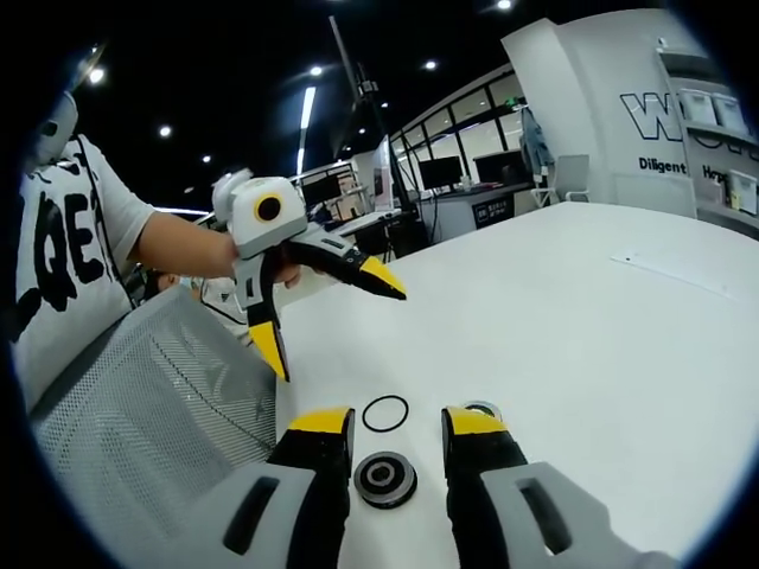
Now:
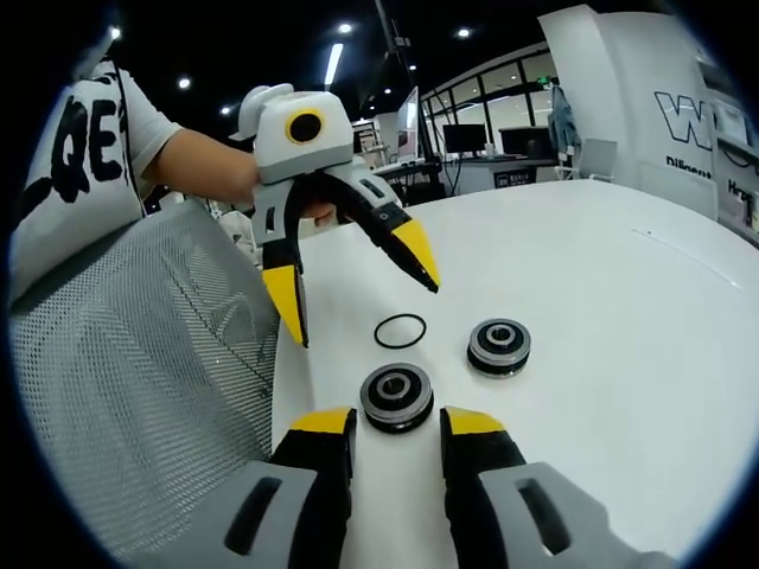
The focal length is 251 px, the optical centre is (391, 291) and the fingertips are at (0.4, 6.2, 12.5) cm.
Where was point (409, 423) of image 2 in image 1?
[398, 500]
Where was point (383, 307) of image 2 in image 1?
[365, 373]
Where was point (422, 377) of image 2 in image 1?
[405, 465]
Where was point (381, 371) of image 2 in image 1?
[369, 459]
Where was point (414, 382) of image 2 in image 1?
[398, 469]
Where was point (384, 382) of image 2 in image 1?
[373, 470]
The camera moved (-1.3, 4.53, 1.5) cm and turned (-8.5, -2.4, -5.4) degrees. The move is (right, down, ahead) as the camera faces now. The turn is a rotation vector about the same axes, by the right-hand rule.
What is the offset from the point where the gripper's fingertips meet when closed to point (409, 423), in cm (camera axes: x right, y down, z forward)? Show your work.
Same point in image 1: (398, 500)
Lens distortion: too large to triangulate
Depth ~ 12.3 cm
Right of the camera ~ 1.0 cm
Down from the camera ~ 7.2 cm
From the fingertips = (right, down, depth) - fingertips = (1.0, 7.2, 12.3) - (0.4, 6.2, 12.5) = (0.6, 1.0, -0.2) cm
Would the fingertips close on that exact spot? maybe
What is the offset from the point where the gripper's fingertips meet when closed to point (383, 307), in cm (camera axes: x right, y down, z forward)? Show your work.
Same point in image 1: (365, 373)
Lens distortion: too large to triangulate
Depth ~ 24.8 cm
Right of the camera = (x - centre x) * depth / focal length = (383 - 391) * 24.8 / 251 = -0.8 cm
Down from the camera = (y - centre y) * depth / focal length = (307 - 291) * 24.8 / 251 = 1.6 cm
From the fingertips = (right, down, depth) - fingertips = (-0.8, 1.6, 24.8) - (0.4, 6.2, 12.5) = (-1.2, -4.6, 12.3) cm
Would the fingertips close on that exact spot? no
